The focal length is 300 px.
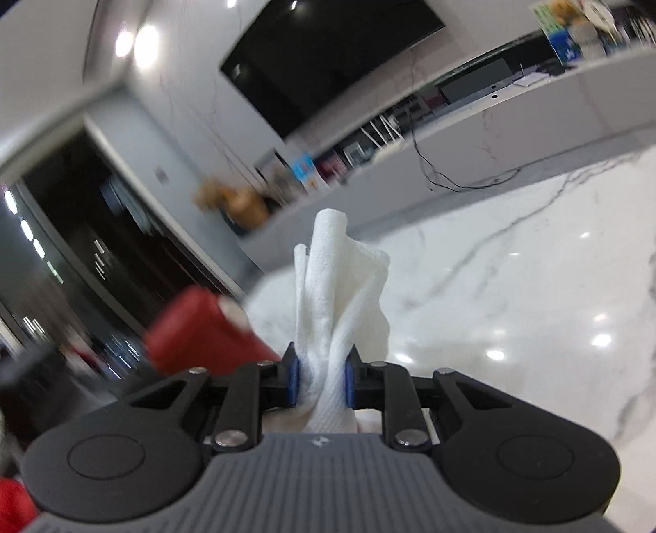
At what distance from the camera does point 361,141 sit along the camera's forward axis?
1.676m

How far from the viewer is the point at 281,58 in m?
1.407

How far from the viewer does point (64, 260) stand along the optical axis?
222.5 cm

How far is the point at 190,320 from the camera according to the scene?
16.5 cm

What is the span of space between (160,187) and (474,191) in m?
2.545

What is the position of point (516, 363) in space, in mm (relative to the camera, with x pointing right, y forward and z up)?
(135, 177, -60)

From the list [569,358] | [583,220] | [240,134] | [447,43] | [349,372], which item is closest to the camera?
[349,372]

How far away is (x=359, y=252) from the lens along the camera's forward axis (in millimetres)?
157

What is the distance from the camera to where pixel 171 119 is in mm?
2266

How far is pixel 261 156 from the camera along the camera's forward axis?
215.1cm

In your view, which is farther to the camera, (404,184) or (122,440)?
(404,184)

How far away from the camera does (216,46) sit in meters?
1.574

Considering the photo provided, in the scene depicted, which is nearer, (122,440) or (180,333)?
(122,440)

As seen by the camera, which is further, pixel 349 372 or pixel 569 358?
pixel 569 358

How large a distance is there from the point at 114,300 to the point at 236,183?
5.466ft

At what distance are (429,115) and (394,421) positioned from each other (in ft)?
5.477

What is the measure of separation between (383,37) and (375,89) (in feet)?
1.103

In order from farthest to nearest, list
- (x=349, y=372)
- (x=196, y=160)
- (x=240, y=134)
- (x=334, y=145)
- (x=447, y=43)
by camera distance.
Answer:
(x=196, y=160) → (x=240, y=134) → (x=334, y=145) → (x=447, y=43) → (x=349, y=372)

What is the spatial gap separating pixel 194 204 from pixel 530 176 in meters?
2.632

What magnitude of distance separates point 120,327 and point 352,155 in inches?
102.70

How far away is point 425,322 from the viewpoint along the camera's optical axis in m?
0.277

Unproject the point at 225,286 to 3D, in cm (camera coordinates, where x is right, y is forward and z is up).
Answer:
(-90.4, 278.4, -8.6)

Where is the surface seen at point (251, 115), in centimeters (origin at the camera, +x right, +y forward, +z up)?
(-49.8, 191.1, 113.2)
